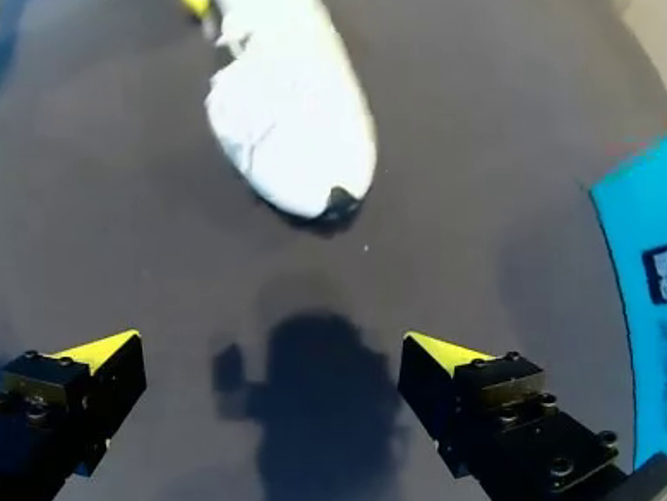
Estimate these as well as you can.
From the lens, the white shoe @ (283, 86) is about 21.1 centimeters away.
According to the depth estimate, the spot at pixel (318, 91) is 21.3 centimeters from the camera.
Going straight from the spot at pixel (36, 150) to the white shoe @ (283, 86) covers 27.1 centimeters.
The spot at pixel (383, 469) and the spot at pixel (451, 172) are 24.7 centimeters apart.
